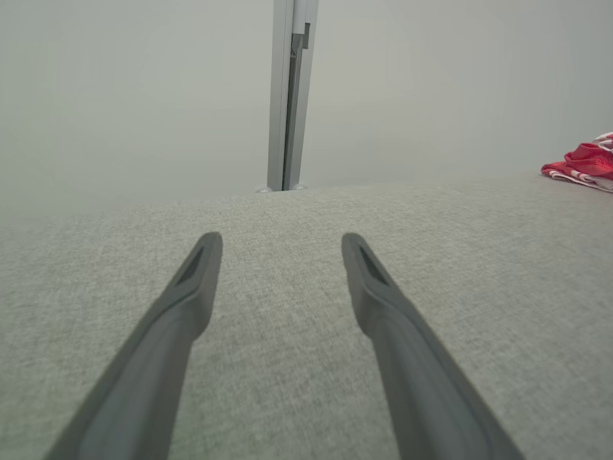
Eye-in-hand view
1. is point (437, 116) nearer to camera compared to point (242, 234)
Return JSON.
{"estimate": false}
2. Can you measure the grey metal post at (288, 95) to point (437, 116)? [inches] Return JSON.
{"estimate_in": 12.4}
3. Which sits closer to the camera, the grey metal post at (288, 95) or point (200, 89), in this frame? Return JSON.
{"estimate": "point (200, 89)"}
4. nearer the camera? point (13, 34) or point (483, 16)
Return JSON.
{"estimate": "point (13, 34)"}
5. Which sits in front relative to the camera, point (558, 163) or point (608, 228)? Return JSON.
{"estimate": "point (608, 228)"}
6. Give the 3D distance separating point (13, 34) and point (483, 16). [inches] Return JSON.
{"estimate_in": 28.8}
